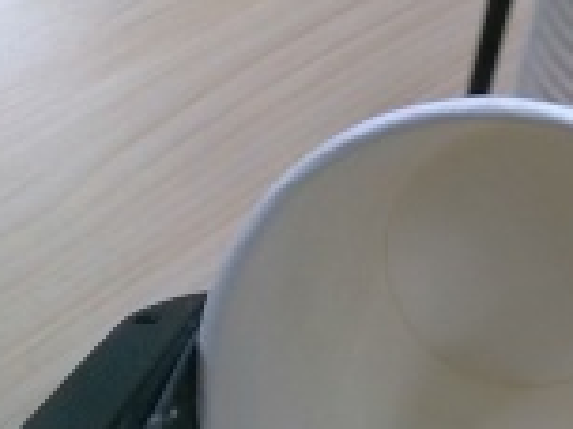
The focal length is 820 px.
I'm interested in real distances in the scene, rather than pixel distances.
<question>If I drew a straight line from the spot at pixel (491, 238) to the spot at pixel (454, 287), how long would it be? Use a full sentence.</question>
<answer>A string stretched from the spot at pixel (491, 238) to the spot at pixel (454, 287) would measure 0.4in.</answer>
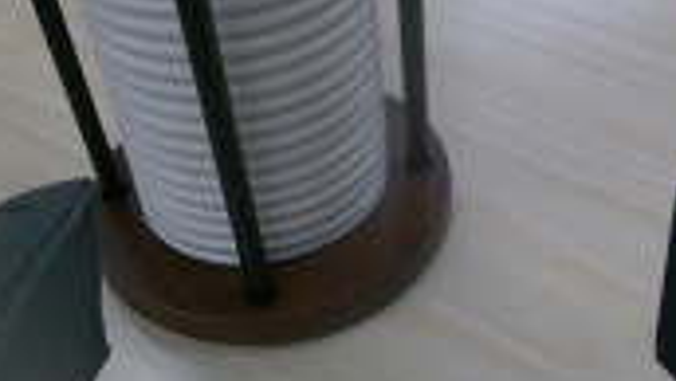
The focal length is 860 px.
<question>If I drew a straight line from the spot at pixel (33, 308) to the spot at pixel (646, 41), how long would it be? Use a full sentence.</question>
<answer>A string stretched from the spot at pixel (33, 308) to the spot at pixel (646, 41) would measure 10.8in.</answer>
